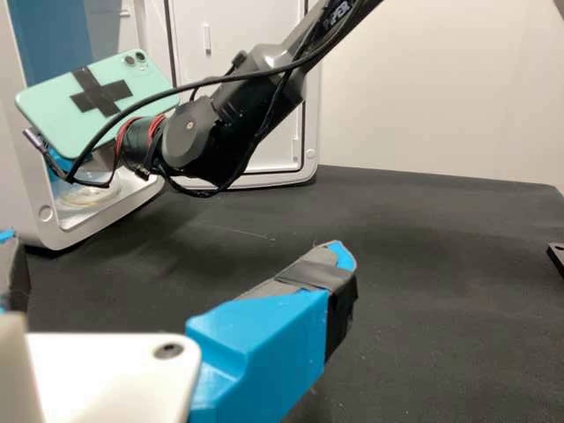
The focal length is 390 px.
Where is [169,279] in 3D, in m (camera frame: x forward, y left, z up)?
(0.438, 0.122, -0.074)

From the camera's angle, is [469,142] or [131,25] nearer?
[131,25]

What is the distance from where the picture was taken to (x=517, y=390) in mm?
302

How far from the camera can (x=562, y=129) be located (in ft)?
2.42

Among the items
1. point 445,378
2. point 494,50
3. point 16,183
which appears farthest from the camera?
point 494,50

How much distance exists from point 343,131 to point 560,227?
0.41 metres

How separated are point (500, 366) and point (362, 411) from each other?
12.8 centimetres

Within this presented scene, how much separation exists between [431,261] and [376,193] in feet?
0.78

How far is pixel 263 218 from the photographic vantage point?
0.59 m

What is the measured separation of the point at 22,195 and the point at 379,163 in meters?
0.64

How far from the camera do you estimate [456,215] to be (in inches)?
24.06

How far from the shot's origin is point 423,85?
757 millimetres

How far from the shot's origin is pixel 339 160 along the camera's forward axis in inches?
33.33

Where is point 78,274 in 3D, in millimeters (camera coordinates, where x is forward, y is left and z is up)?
(446, 225, -69)

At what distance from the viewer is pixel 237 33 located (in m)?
0.61

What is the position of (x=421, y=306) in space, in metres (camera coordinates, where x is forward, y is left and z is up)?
(0.396, -0.141, -0.093)

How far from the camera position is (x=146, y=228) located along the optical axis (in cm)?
55.9

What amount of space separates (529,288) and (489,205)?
25.2 centimetres

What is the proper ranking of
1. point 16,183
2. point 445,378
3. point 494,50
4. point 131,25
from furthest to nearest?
point 494,50 → point 131,25 → point 16,183 → point 445,378

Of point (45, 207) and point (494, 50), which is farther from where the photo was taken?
point (494, 50)

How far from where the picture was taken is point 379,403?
28.9cm

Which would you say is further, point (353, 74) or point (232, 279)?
point (353, 74)

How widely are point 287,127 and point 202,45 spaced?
0.19 m
